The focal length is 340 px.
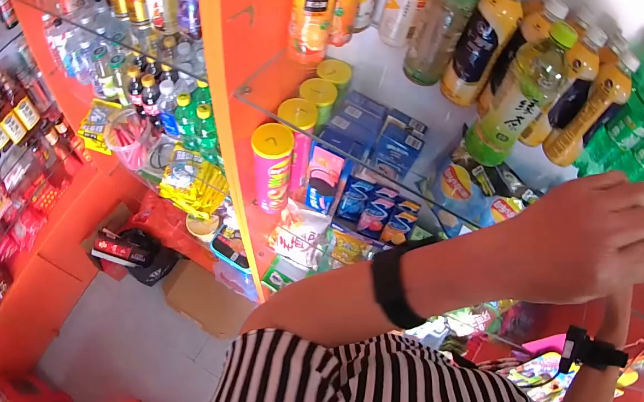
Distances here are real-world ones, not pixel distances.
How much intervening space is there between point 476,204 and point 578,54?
1.204 ft

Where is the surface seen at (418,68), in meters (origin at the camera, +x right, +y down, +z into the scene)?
(0.143, -0.194, 0.453)

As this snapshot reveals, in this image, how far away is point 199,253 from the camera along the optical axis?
5.341 ft

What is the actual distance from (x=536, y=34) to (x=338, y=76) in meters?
0.392

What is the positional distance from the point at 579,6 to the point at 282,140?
52.2 centimetres

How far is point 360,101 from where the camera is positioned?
2.243 ft

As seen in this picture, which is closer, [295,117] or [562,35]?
[562,35]

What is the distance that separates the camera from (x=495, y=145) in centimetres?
38.3

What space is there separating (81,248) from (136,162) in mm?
846

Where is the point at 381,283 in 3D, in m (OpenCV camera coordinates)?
(0.042, 0.060, 0.236)

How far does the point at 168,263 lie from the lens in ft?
5.666

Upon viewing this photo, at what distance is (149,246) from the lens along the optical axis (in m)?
1.542

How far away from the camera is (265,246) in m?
1.054

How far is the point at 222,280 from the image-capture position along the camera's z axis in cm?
164.7

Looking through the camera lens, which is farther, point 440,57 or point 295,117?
point 295,117

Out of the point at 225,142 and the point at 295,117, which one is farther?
the point at 295,117

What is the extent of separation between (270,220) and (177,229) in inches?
29.66

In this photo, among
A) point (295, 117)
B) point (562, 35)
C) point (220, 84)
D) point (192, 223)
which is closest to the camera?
point (562, 35)

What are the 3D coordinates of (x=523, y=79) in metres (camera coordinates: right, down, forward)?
(0.217, -0.126, 0.297)

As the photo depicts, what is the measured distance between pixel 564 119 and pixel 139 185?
5.546 ft

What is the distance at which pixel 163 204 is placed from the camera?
159.5cm

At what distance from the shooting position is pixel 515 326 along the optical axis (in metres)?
0.839

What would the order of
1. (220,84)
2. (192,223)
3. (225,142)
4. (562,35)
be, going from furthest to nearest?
1. (192,223)
2. (225,142)
3. (220,84)
4. (562,35)
